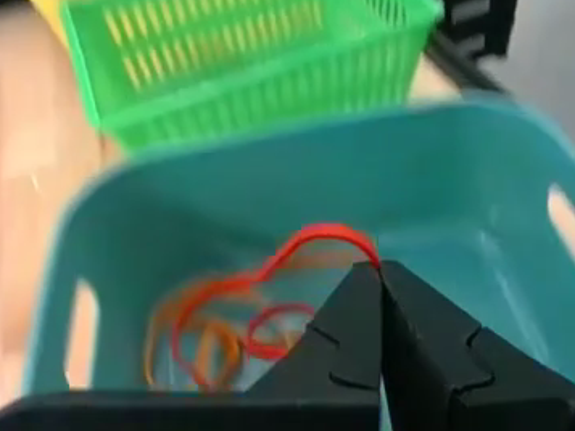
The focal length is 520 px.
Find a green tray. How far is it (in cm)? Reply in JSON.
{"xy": [268, 39], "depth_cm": 30.4}
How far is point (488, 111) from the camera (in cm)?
16.4
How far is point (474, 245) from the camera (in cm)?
19.4
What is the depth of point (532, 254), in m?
0.171
